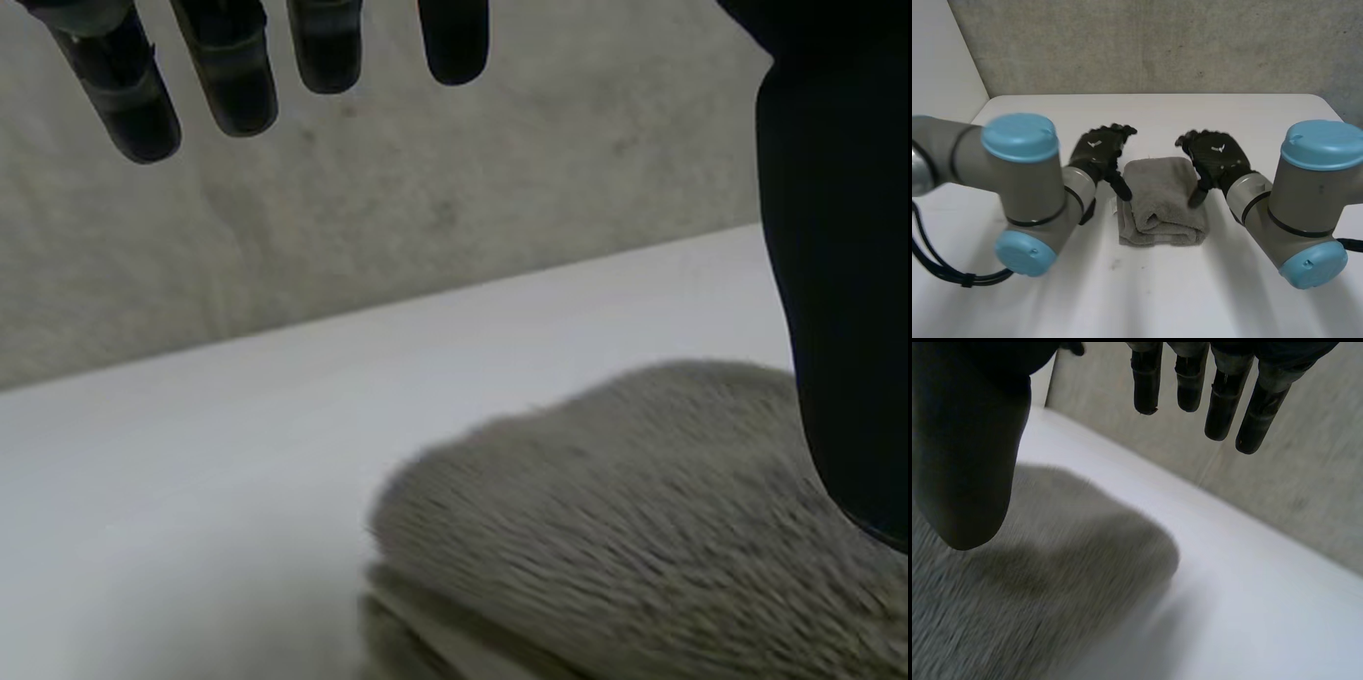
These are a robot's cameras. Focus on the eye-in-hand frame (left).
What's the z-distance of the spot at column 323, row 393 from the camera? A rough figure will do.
Around 54 centimeters.
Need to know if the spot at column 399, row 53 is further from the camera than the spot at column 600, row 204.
No.
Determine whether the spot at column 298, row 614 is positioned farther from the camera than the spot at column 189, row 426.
No.
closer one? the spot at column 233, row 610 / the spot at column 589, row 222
The spot at column 233, row 610.
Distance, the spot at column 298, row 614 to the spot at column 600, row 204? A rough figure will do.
Around 55 centimeters.
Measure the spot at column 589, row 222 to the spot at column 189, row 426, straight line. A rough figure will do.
Around 45 centimeters.
